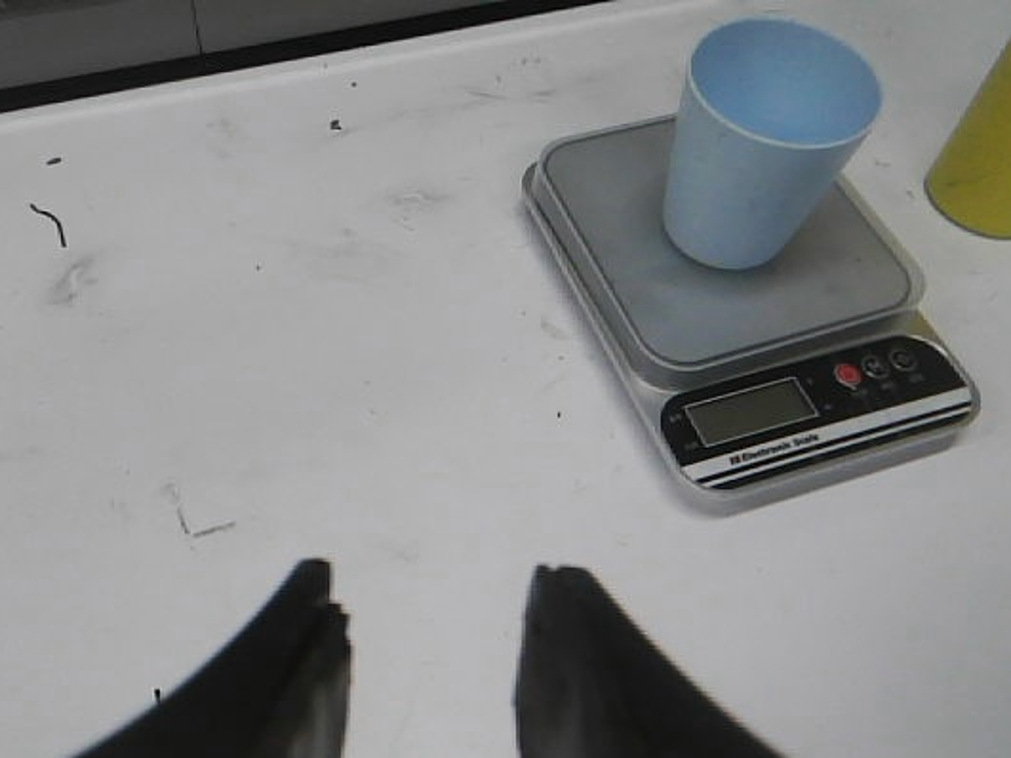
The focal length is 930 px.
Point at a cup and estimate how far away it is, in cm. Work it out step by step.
Pixel: (781, 99)
Edges: (684, 92), (825, 190)
Size in the image = sqrt((825 - 684)^2 + (190 - 92)^2) = 172 px
Physical size: about 6.8 cm
Distance from the camera = focal length * physical size / size in the image = 930 * 6.8 / 172 = 36.8 cm
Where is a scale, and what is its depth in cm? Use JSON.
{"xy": [789, 376], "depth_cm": 40.7}
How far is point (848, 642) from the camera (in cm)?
36.6
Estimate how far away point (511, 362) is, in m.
0.430
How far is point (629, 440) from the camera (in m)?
0.410
